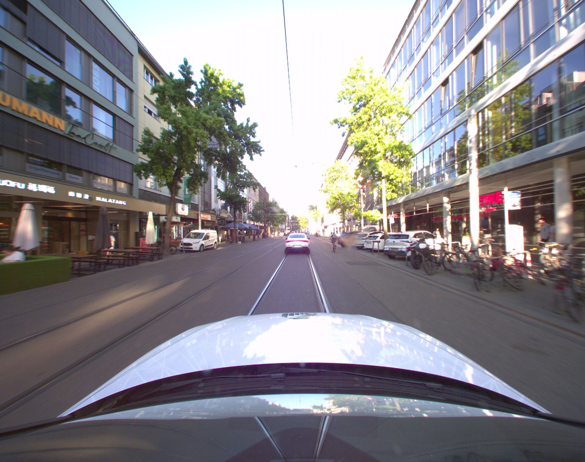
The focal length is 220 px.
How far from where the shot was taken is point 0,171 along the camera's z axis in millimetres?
8049

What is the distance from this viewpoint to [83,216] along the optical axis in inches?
575

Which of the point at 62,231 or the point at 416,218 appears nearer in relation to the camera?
the point at 62,231

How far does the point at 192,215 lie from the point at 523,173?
24334mm

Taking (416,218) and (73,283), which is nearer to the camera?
(73,283)

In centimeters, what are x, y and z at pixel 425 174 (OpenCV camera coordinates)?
(970, -412, 1642)

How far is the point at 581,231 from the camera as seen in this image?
1003 centimetres

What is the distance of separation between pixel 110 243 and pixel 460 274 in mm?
14456

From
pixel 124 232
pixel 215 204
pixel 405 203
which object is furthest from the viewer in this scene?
pixel 215 204

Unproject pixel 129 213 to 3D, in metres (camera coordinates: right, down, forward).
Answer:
(-13.10, -1.24, 17.18)

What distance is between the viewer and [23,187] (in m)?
8.59

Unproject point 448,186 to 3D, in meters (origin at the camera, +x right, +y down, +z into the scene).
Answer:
(9.46, -2.64, 13.61)

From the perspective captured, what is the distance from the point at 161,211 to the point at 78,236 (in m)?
5.03

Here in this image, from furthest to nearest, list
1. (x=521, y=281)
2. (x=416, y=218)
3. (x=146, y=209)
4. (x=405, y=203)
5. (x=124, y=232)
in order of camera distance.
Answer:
(x=416, y=218), (x=405, y=203), (x=124, y=232), (x=146, y=209), (x=521, y=281)

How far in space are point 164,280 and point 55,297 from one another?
2.42 m

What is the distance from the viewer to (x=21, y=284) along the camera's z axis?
6.28 m

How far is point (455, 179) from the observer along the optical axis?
13.1 metres

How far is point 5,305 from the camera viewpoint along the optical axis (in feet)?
16.3

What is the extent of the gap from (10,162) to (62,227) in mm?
4203

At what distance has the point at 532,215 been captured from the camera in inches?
576

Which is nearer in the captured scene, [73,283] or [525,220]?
[73,283]

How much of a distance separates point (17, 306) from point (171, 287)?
117 inches

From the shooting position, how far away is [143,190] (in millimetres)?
18799
